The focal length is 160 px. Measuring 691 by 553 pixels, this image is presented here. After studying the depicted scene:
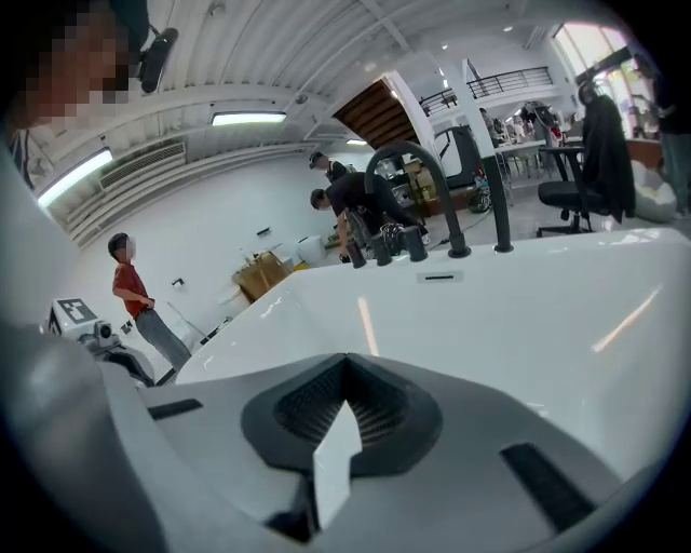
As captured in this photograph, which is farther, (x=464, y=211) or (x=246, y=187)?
(x=246, y=187)

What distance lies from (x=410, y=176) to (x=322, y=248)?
203.5 cm

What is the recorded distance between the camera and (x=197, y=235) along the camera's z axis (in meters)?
2.035

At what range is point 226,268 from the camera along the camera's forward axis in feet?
7.786

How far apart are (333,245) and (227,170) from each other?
255.9 centimetres

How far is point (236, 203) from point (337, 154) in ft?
8.791

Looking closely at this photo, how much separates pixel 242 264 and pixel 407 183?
2.884 meters

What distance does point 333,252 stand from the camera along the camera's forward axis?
3285mm

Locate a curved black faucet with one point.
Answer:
[449, 212]

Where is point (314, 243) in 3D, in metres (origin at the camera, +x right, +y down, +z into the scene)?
(-0.593, -0.620, 3.133)

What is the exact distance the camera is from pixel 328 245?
11.570 ft

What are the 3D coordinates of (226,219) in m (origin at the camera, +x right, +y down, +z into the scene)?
(-2.026, -0.946, 2.354)

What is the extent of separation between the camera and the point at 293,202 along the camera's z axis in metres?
3.227

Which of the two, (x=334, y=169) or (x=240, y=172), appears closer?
(x=334, y=169)

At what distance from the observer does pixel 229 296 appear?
1793mm

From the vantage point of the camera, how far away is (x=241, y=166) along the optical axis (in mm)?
2444

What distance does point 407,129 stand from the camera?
2.642 metres
